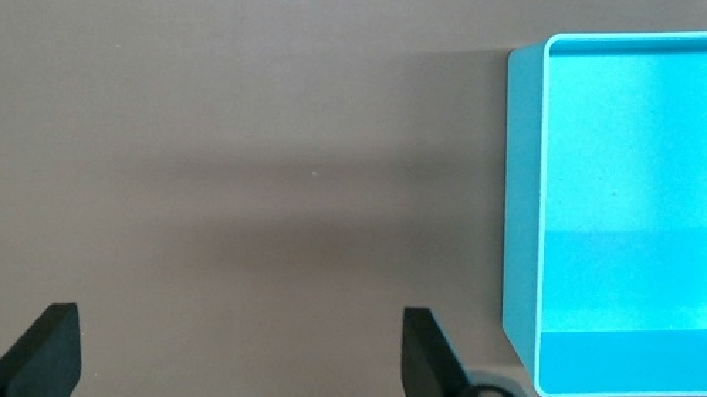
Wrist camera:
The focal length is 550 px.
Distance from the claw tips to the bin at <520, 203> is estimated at 42.8 cm.
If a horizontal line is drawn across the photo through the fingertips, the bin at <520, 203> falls above it.
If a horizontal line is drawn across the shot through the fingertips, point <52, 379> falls below it.
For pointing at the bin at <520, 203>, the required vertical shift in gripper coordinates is down.
